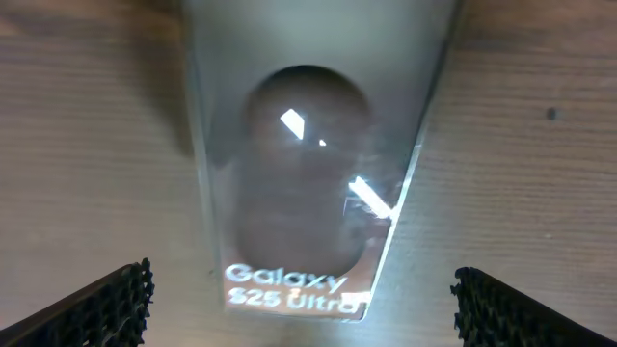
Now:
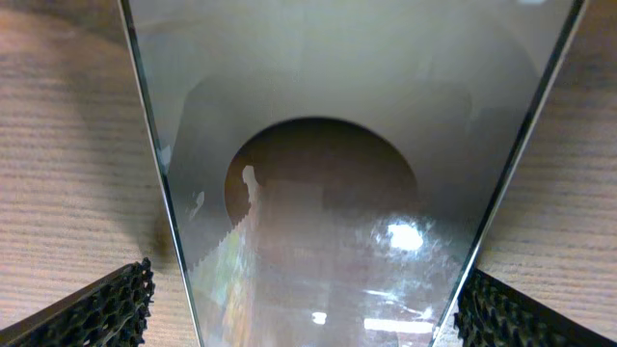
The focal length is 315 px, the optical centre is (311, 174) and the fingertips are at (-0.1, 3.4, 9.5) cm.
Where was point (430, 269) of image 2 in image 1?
[383, 177]
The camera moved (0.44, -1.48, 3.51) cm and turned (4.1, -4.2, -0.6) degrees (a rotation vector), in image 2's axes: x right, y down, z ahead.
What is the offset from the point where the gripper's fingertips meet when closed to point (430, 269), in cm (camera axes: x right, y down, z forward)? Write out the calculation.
Same point in image 1: (383, 177)
Lens distortion: small
Without the rotation = (383, 177) rotated by (-4.1, 4.2, 0.6) degrees = (408, 201)
Shift in y = 201 − 269 = -68 px
Pixels from centre = 201 − 174 = 27 px
Depth = (focal length × move down − pixels from centre × move ahead) ÷ shift = (315 × (-1.48) − 27 × 3.51) ÷ (-68) = (-466.2 − 94.77) ÷ (-68) = -560.97 ÷ (-68) = 8.2 cm
Right of the camera = (x − centre x) × depth ÷ focal length = (430 − 311) × 8.2 ÷ 315 = 3.1 cm
Down from the camera = (y − centre y) × depth ÷ focal length = (269 − 174) × 8.2 ÷ 315 = 2.5 cm
Offset = (right, down, depth) − fingertips = (3.1, 2.5, 8.2) − (-0.1, 3.4, 9.5) = (3.2, -0.9, -1.3) cm
Is that point where the fingertips would close? maybe
